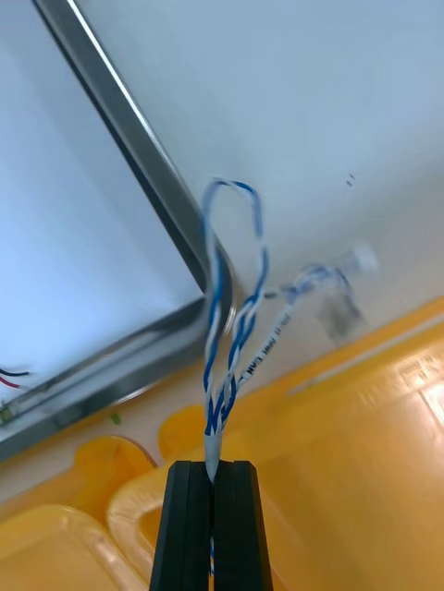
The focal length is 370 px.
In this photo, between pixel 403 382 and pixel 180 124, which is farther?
pixel 180 124

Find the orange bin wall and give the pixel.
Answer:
[361, 434]

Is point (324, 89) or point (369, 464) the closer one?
point (324, 89)

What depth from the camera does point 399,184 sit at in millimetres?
176

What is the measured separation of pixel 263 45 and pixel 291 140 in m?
0.045

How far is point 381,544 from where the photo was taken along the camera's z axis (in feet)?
0.724

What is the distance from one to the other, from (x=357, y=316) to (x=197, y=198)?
105 mm

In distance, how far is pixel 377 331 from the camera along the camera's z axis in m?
0.192

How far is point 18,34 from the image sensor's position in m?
0.177

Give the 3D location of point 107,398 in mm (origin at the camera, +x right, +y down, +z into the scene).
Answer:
(-55, 53, 187)

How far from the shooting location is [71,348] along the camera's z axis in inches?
8.47

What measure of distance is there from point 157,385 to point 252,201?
11.9 cm

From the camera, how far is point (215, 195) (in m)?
0.188

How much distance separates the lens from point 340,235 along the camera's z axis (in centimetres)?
18.5

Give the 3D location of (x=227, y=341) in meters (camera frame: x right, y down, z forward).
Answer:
(0.007, 0.026, 0.205)

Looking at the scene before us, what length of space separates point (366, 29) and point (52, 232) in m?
0.183

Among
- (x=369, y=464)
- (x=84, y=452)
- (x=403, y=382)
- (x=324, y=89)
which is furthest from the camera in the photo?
(x=84, y=452)

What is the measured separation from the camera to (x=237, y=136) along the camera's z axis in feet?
0.592
